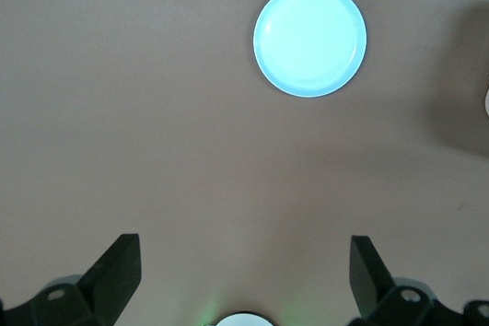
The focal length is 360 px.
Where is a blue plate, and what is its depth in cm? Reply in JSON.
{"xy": [310, 31], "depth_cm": 60.0}
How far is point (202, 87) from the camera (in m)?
0.634
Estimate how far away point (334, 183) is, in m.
0.658
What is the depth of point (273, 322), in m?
0.726
